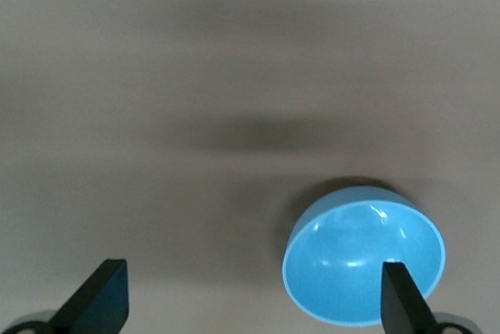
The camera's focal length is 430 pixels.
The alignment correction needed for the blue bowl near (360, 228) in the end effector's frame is 8 centimetres right and 7 centimetres down.
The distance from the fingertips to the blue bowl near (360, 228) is 24 centimetres.
